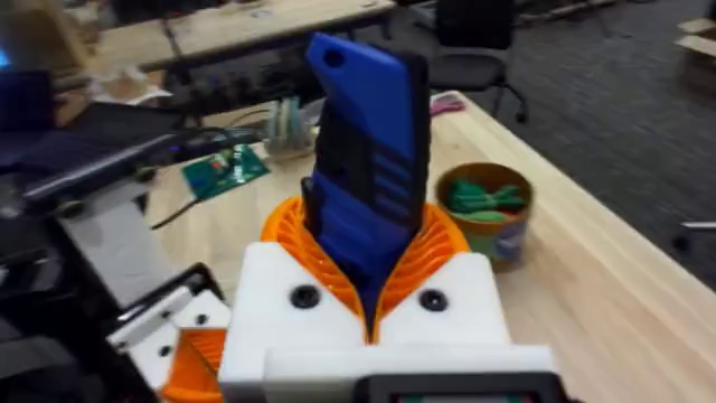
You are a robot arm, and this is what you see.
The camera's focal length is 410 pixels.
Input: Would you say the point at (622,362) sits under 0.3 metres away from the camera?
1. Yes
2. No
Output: 2
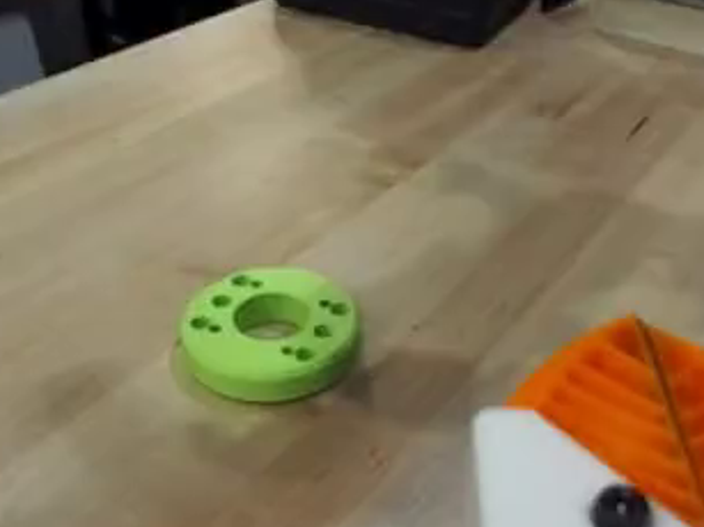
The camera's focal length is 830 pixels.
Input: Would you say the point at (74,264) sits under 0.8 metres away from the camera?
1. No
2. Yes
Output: 2
